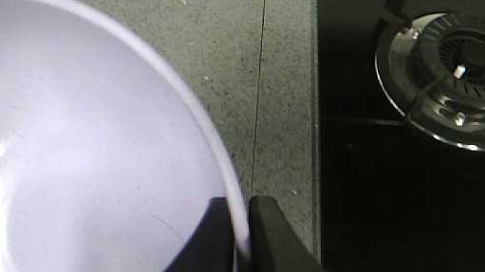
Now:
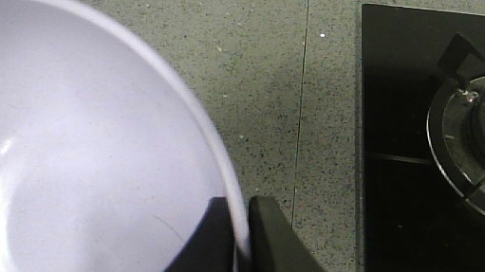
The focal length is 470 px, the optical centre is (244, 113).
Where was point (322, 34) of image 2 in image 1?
out of view
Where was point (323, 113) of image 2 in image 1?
[281, 54]
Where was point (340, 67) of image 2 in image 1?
[297, 14]
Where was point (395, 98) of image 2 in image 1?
[347, 38]
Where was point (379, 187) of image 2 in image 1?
[332, 114]
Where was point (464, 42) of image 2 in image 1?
out of view
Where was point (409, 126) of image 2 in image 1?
[360, 62]
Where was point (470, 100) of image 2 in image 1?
[414, 37]
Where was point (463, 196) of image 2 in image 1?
[406, 115]
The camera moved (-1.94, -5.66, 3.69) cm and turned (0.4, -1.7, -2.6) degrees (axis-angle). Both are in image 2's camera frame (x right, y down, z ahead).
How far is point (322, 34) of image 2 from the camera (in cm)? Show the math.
Same point in image 1: out of view, so can't triangulate
Depth by eye ≈ 51.2 cm
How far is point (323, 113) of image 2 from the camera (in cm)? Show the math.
Same point in image 1: (281, 54)
Lens distortion: small
Corrected for the turn = (281, 54) rotated by (-0.4, 1.7, 2.6) degrees = (298, 59)
Parallax in y = 59 − 113 = -54 px
Pixels from centre = 59 − 113 = -54 px
Depth = (focal length × move down − pixels from centre × move ahead) / parallax = (470 × (-5.66) − (-54) × 3.69) / (-54) = (-2660.2 − (-199.26)) / (-54) = -2460.94 / (-54) = 45.6 cm
